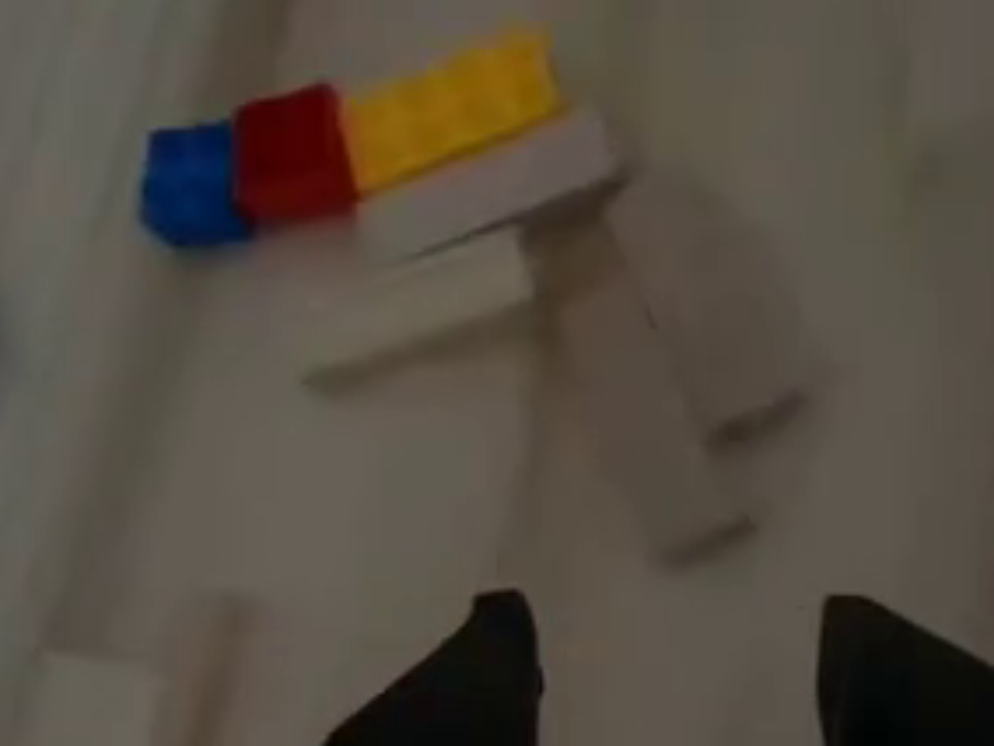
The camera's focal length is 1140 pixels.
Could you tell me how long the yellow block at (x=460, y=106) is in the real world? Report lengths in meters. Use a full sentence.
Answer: The longest side of the yellow block at (x=460, y=106) is approximately 0.064 m.
